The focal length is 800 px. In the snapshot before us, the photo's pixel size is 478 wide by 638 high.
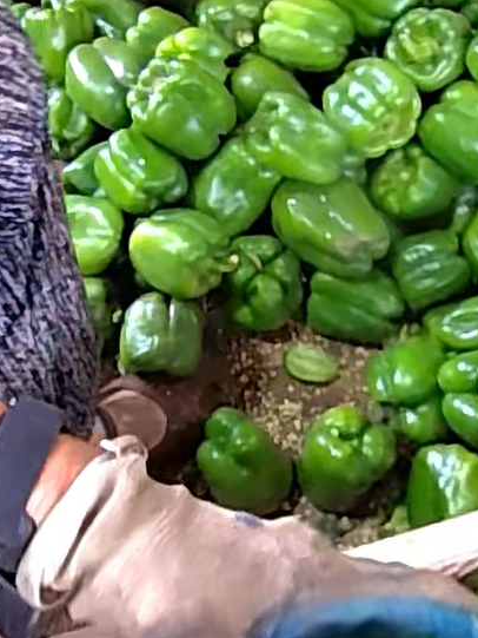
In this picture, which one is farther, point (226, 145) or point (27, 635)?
point (226, 145)

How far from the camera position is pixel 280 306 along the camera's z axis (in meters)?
0.807

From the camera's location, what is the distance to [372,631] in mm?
290

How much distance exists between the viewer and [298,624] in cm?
28.8

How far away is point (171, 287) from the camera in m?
0.757

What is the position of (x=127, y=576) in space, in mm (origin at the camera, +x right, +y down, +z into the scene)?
(-38, 83, 280)

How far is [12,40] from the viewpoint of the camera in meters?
0.444

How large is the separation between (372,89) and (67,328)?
0.381 meters

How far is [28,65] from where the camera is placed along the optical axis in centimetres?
46.4

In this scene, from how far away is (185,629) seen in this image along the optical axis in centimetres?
26.7

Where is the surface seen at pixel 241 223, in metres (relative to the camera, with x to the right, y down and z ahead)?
(0.003, -0.099, 0.820)

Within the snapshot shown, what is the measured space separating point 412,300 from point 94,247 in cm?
31.3

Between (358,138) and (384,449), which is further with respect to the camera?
(358,138)

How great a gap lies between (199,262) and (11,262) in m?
0.255

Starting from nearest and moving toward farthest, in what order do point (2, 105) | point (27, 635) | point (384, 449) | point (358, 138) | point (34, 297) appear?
point (27, 635), point (2, 105), point (34, 297), point (384, 449), point (358, 138)

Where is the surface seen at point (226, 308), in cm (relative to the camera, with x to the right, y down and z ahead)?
(-1.4, -1.3, 81.9)

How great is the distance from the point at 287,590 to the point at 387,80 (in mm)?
588

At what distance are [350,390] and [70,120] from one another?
0.420 m

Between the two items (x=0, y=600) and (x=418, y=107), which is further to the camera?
(x=418, y=107)

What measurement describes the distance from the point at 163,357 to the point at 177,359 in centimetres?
1.4

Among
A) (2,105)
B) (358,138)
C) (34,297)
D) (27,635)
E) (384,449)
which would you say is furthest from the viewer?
(358,138)

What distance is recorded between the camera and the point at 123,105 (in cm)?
79.1

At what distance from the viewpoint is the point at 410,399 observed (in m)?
0.746
